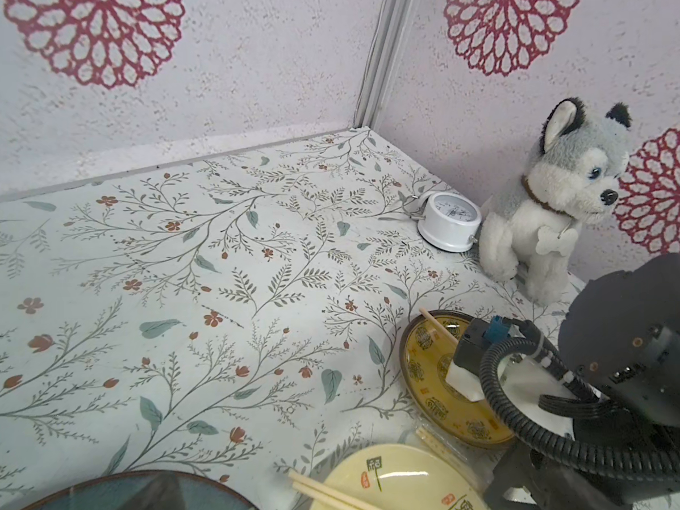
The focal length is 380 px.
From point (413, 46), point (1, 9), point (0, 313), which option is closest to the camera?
point (0, 313)

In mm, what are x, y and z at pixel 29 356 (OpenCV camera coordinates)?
(-233, 74, 310)

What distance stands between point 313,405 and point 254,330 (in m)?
0.090

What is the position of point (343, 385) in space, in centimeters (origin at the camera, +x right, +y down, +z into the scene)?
(0.4, 11.3, 34.8)

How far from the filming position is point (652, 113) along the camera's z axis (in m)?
0.488

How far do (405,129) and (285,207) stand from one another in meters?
0.370

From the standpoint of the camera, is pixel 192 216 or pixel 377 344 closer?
pixel 377 344

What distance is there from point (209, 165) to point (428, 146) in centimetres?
41.3

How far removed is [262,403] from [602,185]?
0.416 meters

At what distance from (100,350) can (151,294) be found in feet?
0.213

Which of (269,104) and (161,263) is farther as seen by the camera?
(269,104)

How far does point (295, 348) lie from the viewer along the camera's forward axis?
366mm

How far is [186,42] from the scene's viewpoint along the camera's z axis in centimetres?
49.0

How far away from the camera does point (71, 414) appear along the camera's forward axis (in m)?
0.287

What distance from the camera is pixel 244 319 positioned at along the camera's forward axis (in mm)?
378

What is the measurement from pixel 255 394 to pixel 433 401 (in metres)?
0.163

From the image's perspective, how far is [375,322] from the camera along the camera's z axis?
0.412 meters

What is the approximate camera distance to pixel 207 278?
0.404 m

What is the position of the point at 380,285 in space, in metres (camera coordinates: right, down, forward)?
(0.050, 0.035, 0.457)

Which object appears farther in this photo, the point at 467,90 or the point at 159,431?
the point at 467,90

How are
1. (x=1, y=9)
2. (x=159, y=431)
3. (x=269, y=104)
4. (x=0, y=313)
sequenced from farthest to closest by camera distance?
1. (x=269, y=104)
2. (x=1, y=9)
3. (x=0, y=313)
4. (x=159, y=431)

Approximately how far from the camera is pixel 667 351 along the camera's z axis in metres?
0.154

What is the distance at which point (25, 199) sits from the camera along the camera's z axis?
0.427 m
